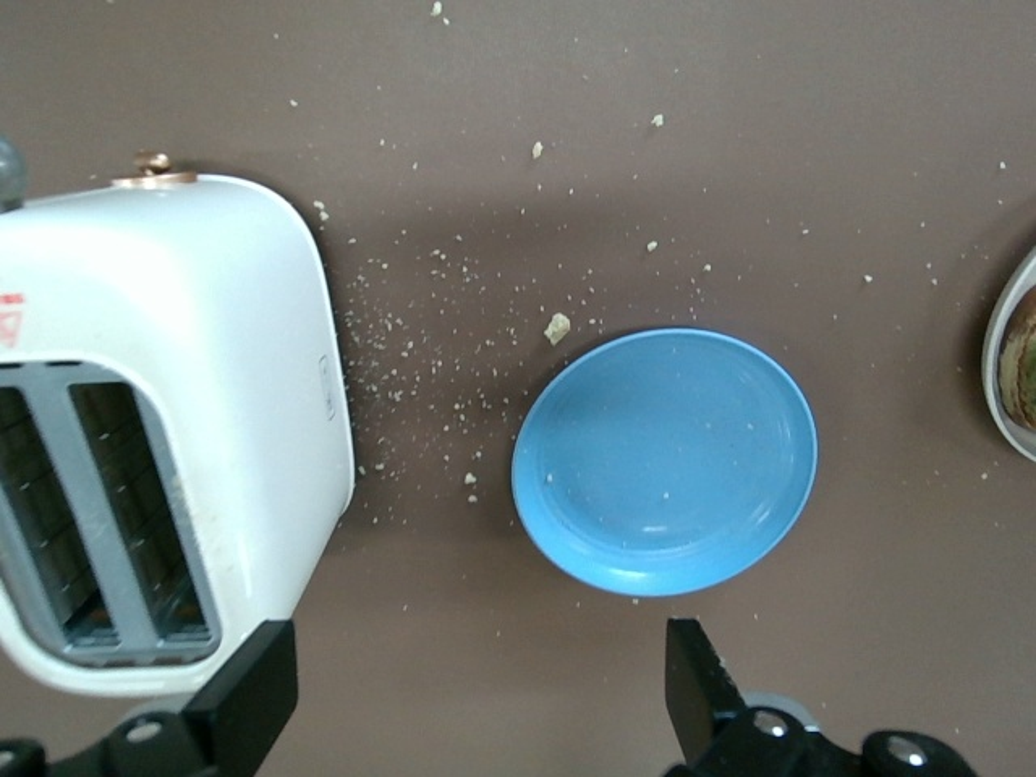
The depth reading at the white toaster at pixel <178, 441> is twenty-four centimetres.
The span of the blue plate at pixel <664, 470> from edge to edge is twenty centimetres.
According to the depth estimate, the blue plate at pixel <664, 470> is forty-three centimetres from the camera.
